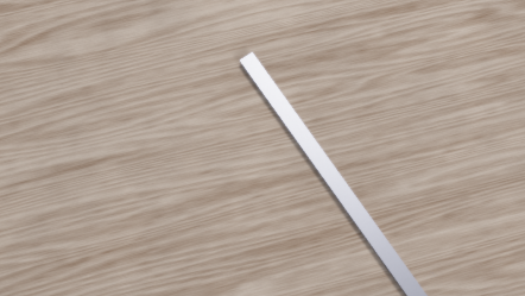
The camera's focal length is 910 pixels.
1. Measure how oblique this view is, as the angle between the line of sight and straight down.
16 deg.
